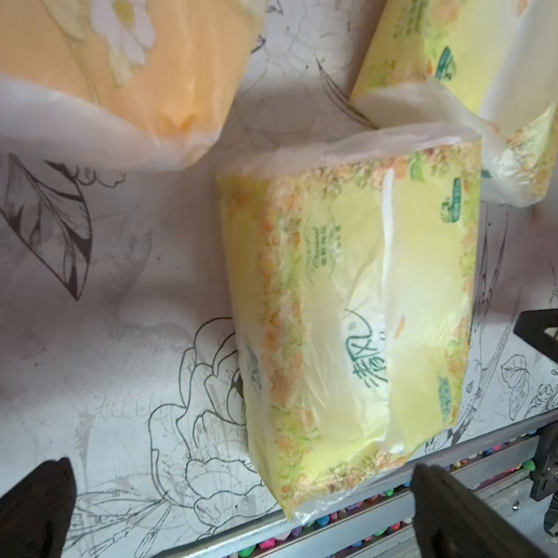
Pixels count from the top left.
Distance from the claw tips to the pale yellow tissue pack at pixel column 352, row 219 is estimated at 7.7 centimetres.
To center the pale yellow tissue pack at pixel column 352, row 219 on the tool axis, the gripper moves 3.3 centimetres to the right and 5.3 centimetres up.
